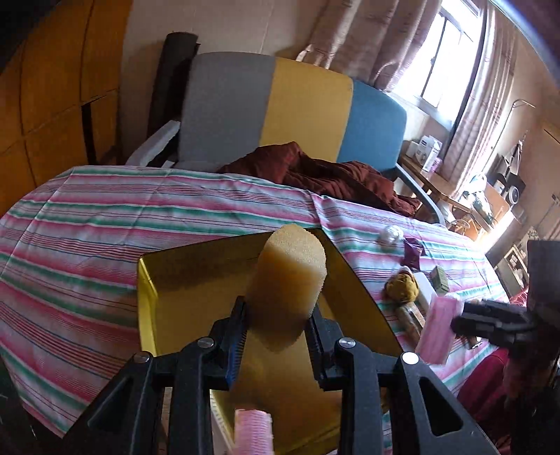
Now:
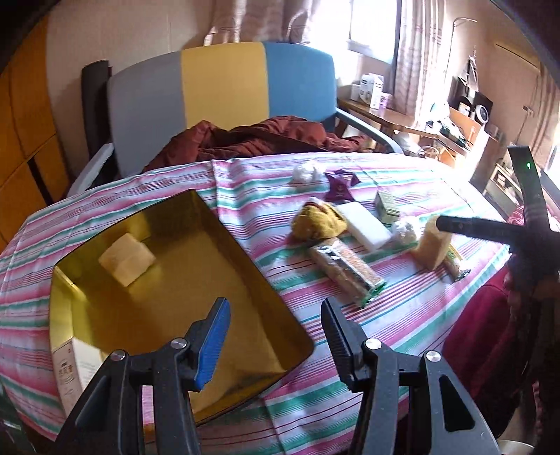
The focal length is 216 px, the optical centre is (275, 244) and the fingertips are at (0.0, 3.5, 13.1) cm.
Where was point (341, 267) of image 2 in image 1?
[417, 326]
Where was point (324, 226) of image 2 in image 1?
[412, 293]
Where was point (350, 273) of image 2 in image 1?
[422, 332]
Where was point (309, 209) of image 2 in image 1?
[406, 278]
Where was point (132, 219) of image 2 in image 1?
[255, 238]
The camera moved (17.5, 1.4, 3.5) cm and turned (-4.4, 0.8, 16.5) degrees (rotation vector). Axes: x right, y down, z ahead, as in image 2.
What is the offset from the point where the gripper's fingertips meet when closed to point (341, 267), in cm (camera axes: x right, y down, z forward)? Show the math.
Same point in image 1: (417, 326)
Lens distortion: too large to triangulate
Depth: about 25.6 cm
Right of the camera: about 8.1 cm
Down from the camera: about 2.8 cm
From the fingertips = (right, down, depth) - fingertips = (8.1, 2.8, 25.6) - (0.0, 3.5, 13.1) = (8.1, -0.7, 12.5) cm
Between the fingers? no
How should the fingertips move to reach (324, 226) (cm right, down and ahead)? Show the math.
Same point in image 1: (412, 293)
Lens distortion: too large to triangulate
Depth: about 27.8 cm
Right of the camera: about 6.5 cm
Down from the camera: about -2.4 cm
From the fingertips = (right, down, depth) - fingertips = (6.5, -2.4, 27.8) - (0.0, 3.5, 13.1) = (6.5, -5.9, 14.7) cm
Between the fingers? no
